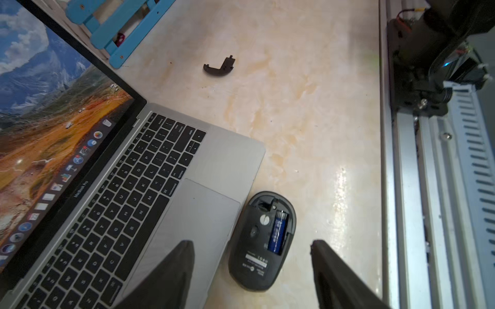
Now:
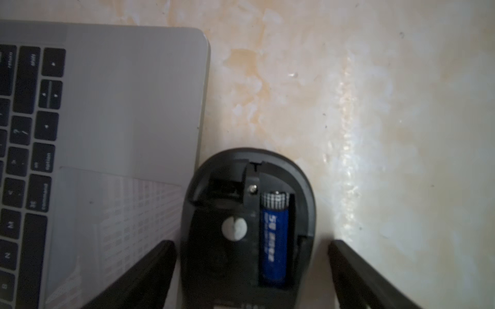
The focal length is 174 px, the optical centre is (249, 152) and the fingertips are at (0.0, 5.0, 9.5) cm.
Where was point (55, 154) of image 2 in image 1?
[185, 172]
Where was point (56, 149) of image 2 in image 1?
[186, 170]
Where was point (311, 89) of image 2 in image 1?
[303, 179]
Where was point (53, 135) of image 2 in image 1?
[187, 164]
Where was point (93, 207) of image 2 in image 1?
[194, 201]
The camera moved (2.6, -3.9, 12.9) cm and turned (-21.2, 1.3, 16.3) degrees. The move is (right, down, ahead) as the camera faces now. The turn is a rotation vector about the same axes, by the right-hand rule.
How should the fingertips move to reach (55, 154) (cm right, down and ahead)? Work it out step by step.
Match in image 1: (185, 172)
Lens distortion: small
Corrected for the turn = (185, 172) rotated by (21.2, -1.3, -16.3) degrees = (179, 126)
Shift in x = 179 − 55 = 124 px
Pixels from centre = 179 − 249 = -70 px
Depth = (focal length × move right − pixels from centre × move ahead) / shift = (174 × 2.6 − (-70) × 12.9) / 124 = (452.4 − (-903)) / 124 = 1355.4 / 124 = 10.9 cm
Right of the camera ≈ -12.3 cm
Down from the camera ≈ 0.2 cm
Offset = (right, down, depth) − fingertips = (-12.3, 0.2, 10.9) − (0.0, 5.0, 9.5) = (-12.3, -4.8, 1.4) cm
Would closing now pinch that exact spot? no
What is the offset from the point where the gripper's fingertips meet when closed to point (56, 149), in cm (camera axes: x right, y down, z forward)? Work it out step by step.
Match in image 1: (186, 170)
Lens distortion: small
Corrected for the turn = (186, 170) rotated by (21.2, -1.3, -16.3) degrees = (179, 124)
Shift in x = 179 − 56 = 123 px
Pixels from centre = 179 − 249 = -70 px
Depth = (focal length × move right − pixels from centre × move ahead) / shift = (174 × 2.6 − (-70) × 12.9) / 123 = (452.4 − (-903)) / 123 = 1355.4 / 123 = 11.0 cm
Right of the camera = (x − centre x) × depth / focal length = (56 − 249) × 11.0 / 174 = -12.2 cm
Down from the camera = (y − centre y) × depth / focal length = (149 − 152) × 11.0 / 174 = -0.2 cm
Offset = (right, down, depth) − fingertips = (-12.2, -0.2, 11.0) − (0.0, 5.0, 9.5) = (-12.2, -5.2, 1.5) cm
Would closing now pinch that exact spot? no
